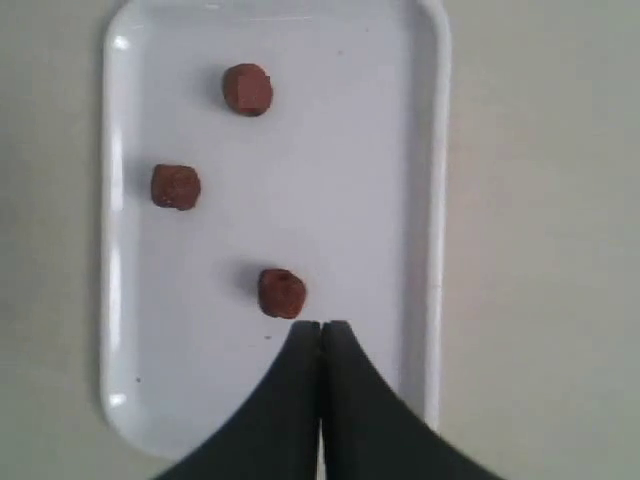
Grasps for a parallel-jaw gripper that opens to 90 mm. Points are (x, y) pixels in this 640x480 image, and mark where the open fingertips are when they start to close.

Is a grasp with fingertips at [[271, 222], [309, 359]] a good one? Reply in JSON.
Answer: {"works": true}

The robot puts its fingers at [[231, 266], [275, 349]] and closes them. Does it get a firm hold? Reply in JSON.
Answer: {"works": false, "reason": "slips"}

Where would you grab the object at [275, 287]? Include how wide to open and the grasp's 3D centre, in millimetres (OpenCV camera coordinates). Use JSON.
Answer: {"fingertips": [[266, 247], [307, 334]], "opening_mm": 51, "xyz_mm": [-17, 37, 262]}

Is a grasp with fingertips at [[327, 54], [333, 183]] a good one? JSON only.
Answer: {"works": false, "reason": "misses"}

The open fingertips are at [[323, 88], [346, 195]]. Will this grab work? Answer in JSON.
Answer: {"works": false, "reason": "misses"}

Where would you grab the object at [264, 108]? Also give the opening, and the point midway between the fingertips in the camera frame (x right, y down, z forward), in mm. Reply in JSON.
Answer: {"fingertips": [[235, 134], [273, 50]], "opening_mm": 48, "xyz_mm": [-34, -68, 263]}

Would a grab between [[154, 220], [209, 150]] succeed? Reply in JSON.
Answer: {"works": true}

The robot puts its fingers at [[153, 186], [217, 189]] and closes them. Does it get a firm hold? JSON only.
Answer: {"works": true}

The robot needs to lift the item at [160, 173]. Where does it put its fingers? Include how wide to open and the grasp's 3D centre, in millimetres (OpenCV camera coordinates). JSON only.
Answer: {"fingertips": [[136, 184], [235, 190]], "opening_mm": 63, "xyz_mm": [-75, -19, 276]}

